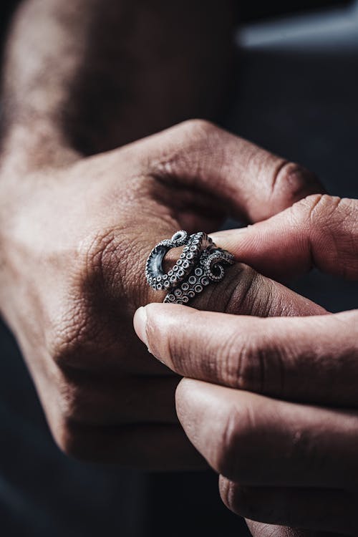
**the silver ring broader than 6 centimetres
(Y/N)**
N

